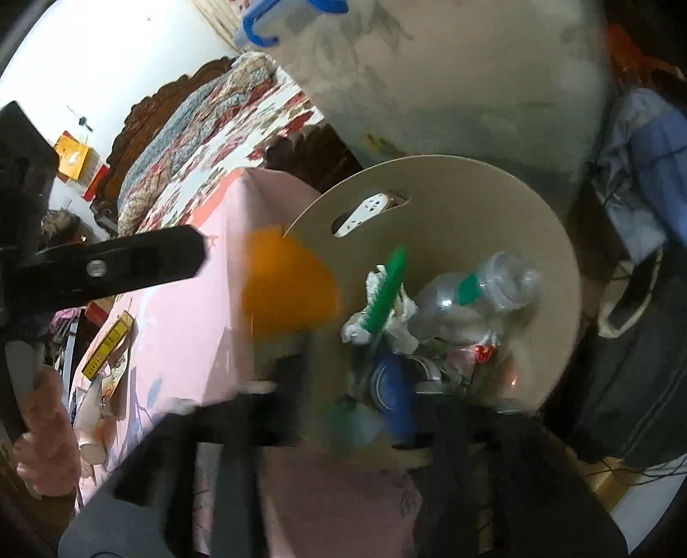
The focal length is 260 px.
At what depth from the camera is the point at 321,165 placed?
0.489m

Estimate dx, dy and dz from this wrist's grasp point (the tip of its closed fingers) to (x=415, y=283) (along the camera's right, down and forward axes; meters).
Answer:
(0.067, -0.030, 0.115)

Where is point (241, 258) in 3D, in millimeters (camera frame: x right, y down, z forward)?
(-90, -16, 224)

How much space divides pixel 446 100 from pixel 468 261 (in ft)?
0.454

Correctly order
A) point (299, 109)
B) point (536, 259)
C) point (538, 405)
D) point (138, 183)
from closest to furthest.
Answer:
point (538, 405) < point (536, 259) < point (299, 109) < point (138, 183)

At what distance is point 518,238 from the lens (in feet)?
0.484

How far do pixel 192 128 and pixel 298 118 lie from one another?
3.702 ft

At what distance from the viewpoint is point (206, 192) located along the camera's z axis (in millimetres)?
615

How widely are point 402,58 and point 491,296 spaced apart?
19.4cm

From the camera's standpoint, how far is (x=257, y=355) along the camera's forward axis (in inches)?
6.49

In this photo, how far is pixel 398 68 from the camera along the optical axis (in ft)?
0.552

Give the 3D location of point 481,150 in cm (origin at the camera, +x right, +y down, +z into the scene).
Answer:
(12.0, -11.0, 18.8)

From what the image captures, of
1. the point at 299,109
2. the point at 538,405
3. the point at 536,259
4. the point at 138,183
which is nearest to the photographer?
the point at 538,405

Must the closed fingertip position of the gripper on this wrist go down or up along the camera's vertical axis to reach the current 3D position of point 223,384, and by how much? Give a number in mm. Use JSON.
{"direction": "down", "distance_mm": 33}

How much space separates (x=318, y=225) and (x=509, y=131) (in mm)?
177

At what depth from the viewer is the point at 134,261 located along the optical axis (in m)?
0.063

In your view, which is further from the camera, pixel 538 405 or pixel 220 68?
pixel 220 68

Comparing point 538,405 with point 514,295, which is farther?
point 514,295

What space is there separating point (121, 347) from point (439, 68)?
48.5 centimetres

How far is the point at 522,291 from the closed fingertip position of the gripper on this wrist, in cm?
11.9

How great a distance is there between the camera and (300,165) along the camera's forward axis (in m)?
0.466

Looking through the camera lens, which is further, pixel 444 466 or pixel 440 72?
pixel 440 72

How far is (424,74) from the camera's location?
15.8cm

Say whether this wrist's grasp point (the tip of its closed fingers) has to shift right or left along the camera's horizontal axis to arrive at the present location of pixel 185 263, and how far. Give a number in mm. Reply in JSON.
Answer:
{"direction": "left", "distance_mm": 53}

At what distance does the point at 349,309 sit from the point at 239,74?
1473mm

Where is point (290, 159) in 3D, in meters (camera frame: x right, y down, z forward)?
(-0.098, -0.217, 0.448)

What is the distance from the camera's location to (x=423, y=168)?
183mm
